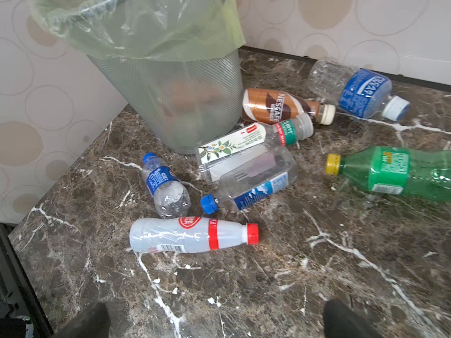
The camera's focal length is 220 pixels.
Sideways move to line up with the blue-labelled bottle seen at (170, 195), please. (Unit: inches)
2.8 in to the left
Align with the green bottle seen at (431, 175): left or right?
right
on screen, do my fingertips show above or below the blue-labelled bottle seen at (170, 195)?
below
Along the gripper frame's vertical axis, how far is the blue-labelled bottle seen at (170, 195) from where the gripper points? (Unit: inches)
3.8 in down
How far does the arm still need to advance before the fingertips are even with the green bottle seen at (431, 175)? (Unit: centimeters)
approx. 18.6 cm
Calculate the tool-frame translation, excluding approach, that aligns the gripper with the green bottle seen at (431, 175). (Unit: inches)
10.6 in to the right, 1.0 in down
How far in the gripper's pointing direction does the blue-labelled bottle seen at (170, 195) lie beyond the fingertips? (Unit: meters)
approx. 0.268 m
